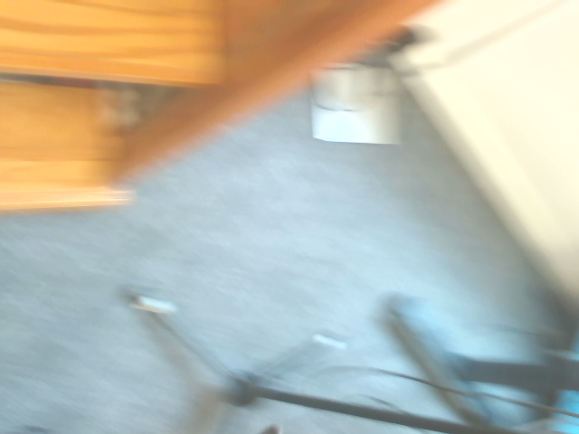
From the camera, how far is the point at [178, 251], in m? Approx. 1.150m.
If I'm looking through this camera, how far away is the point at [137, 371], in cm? Approx. 110.3cm.
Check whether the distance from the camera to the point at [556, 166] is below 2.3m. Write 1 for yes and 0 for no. 1
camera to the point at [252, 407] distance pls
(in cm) Approx. 124.5cm.
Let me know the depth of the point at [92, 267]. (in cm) Approx. 105.7cm.
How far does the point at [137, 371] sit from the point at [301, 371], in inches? Approx. 15.4in.
